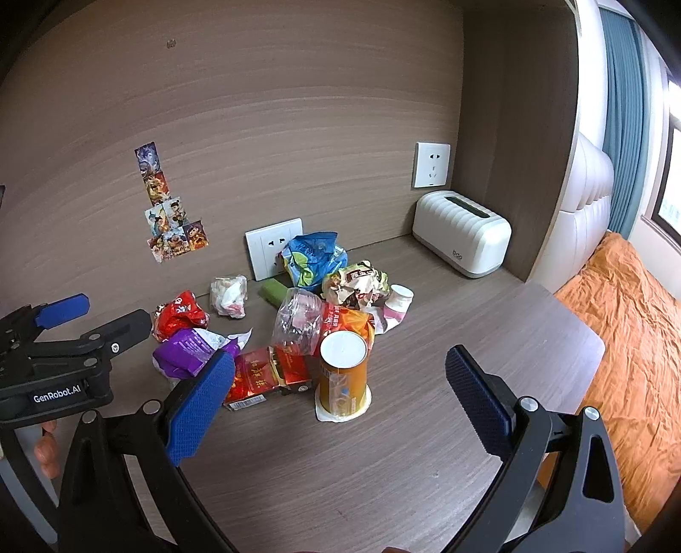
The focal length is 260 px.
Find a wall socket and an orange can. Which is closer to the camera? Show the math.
Wall socket: pixel (431, 162), depth: about 42.6 cm
Orange can: pixel (344, 350), depth: about 20.0 cm
Depths: 20.0 < 42.6
Answer: orange can
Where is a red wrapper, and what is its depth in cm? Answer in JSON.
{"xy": [181, 314], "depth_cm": 27.3}
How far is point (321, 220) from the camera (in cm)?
40.7
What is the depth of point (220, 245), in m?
0.348
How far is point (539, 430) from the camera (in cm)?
4.9
